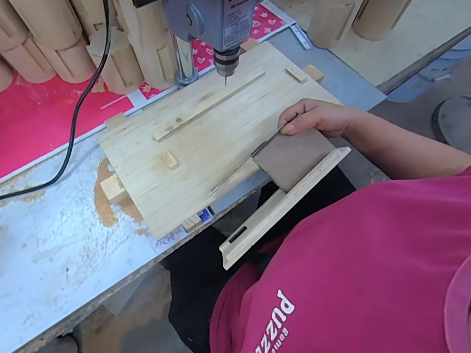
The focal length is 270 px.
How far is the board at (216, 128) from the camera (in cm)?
47.0
